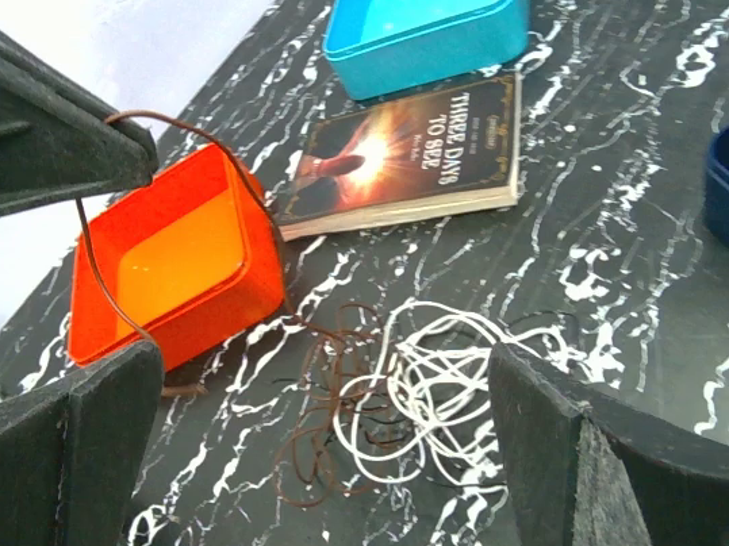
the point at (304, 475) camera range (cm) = 39.7
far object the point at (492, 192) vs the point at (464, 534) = point at (492, 192)
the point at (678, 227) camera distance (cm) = 37.8
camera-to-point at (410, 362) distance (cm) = 40.9
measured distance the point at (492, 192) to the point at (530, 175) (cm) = 4.0
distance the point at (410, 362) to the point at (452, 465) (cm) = 7.9
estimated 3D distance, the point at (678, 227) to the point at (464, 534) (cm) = 23.4
